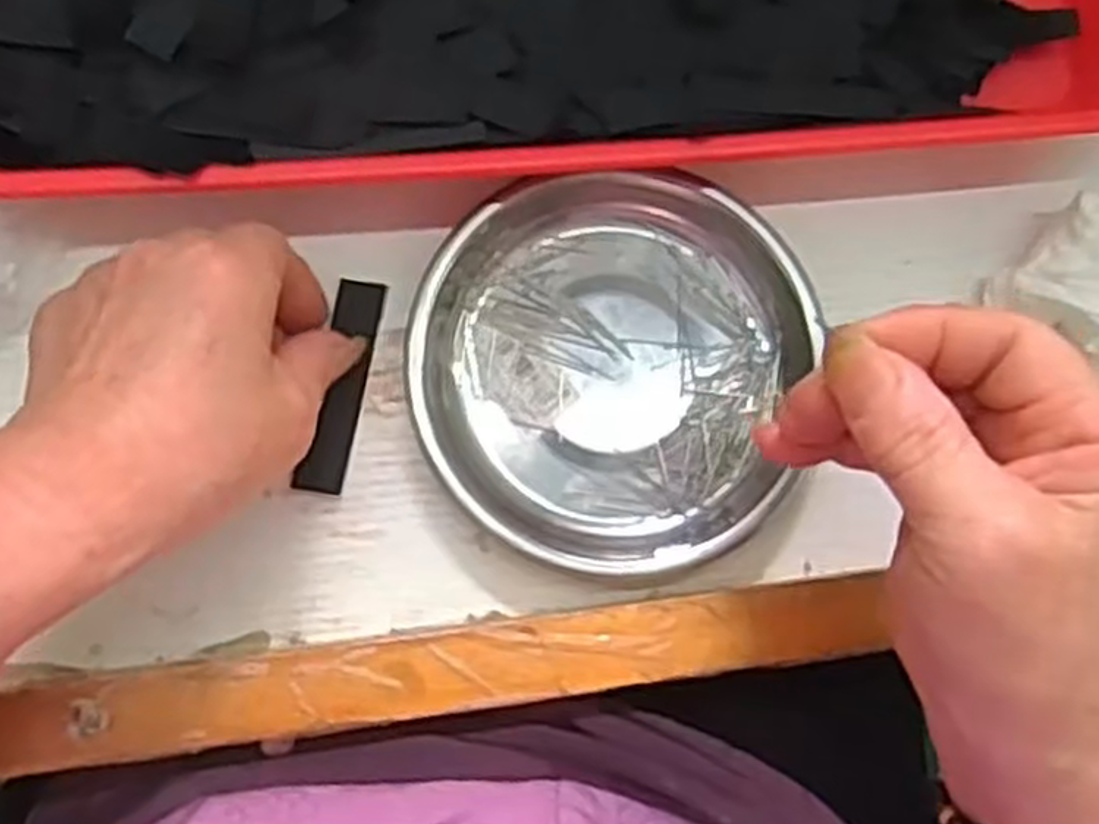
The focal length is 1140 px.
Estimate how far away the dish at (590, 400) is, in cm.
36.9
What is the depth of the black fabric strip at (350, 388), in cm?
36.5
